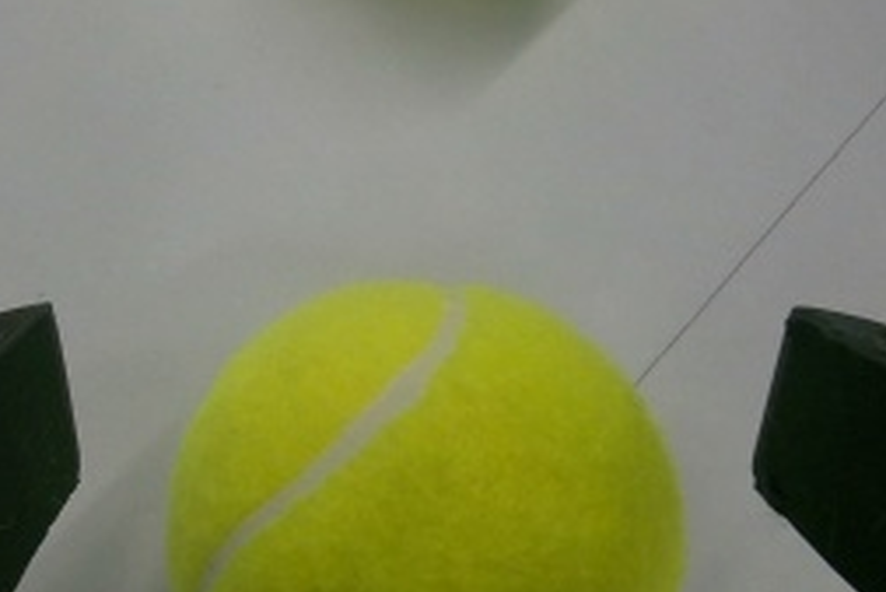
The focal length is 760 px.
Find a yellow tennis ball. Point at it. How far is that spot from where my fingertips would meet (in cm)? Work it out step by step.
Where the fingertips would meet: at (400, 373), depth ≈ 10.8 cm
Yellow tennis ball: at (428, 541), depth ≈ 7.1 cm
Forward = object depth − fingertip depth = 7.1 − 10.8 = -3.7 cm
Right of the fingertips ≈ 0.1 cm
Down from the fingertips ≈ 1.7 cm
Straight-line distance = √(forward² + right² + down²) = √((-3.7)² + 0.1² + 1.7²) = 4.1 cm
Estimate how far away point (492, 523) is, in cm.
7.2
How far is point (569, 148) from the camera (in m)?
0.161
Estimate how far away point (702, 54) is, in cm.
17.4
